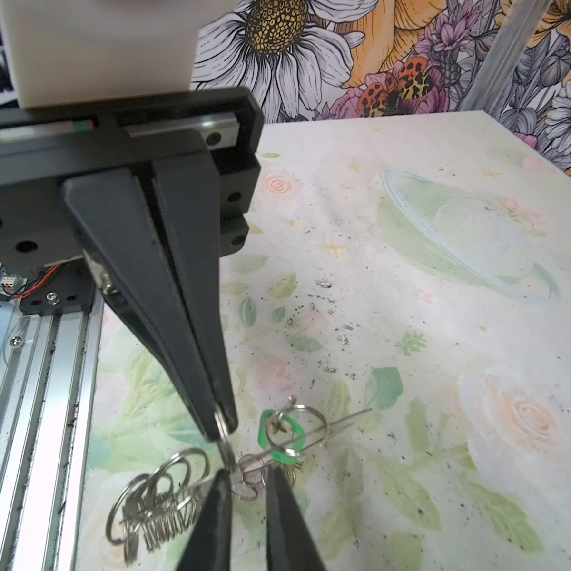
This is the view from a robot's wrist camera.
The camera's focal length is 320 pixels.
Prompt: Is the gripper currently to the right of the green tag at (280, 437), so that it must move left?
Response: No

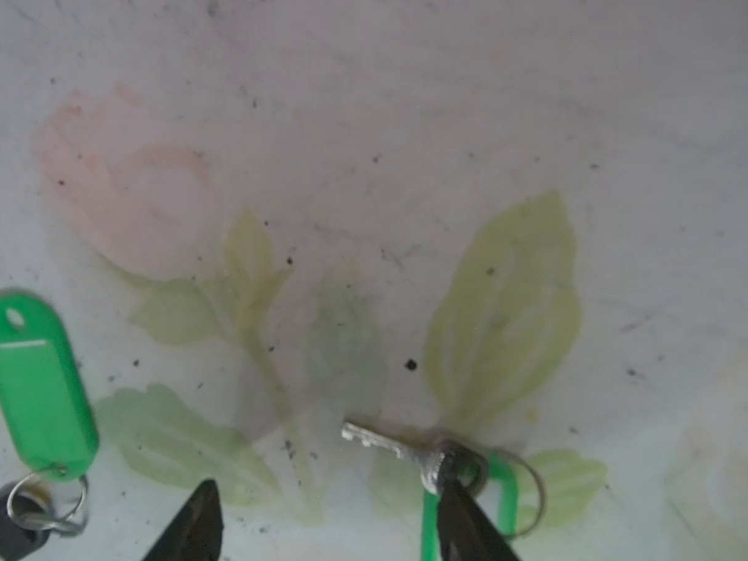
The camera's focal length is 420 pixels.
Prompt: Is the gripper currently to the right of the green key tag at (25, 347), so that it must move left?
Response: Yes

